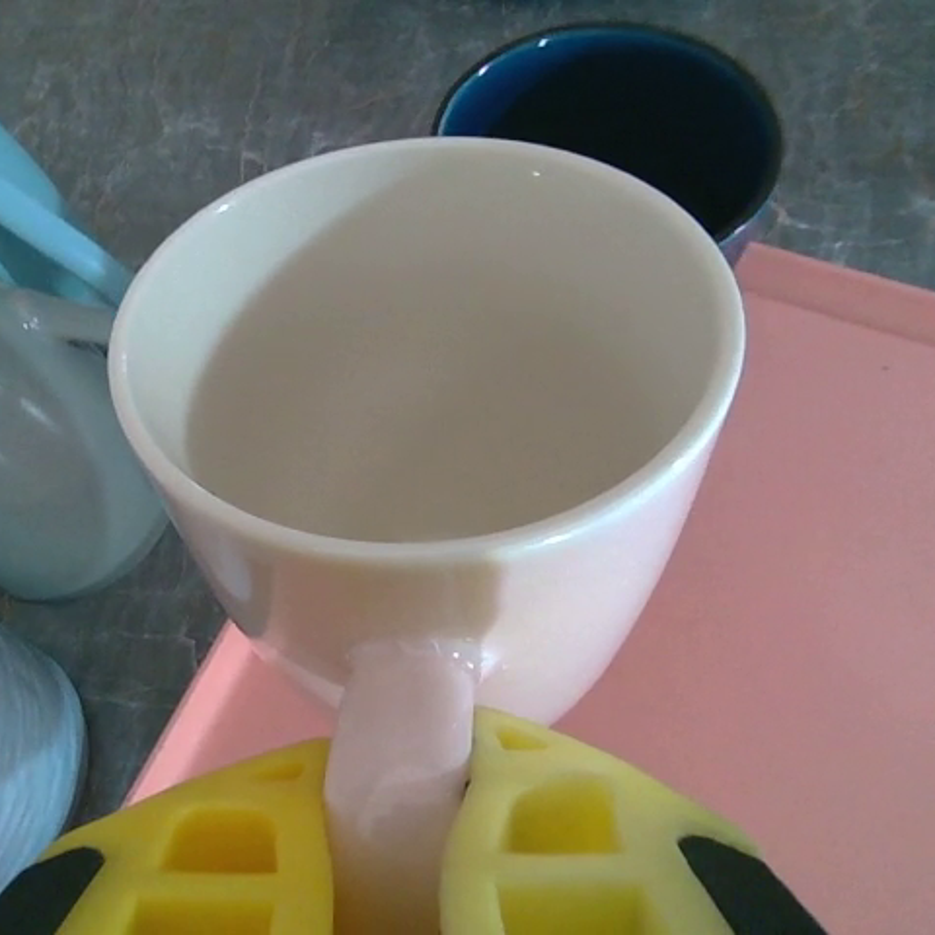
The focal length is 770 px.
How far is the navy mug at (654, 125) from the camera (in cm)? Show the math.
Real size ≈ 8.5 cm
Endpoints: (491, 53), (776, 179)
Size in the image = sqrt((776 - 491)^2 + (179 - 53)^2) = 312 px
Distance from the camera = focal length * real size / size in the image = 770 * 8.5 / 312 = 21.0 cm
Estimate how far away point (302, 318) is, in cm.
13.3
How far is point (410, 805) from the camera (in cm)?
6.8
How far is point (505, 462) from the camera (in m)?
0.139
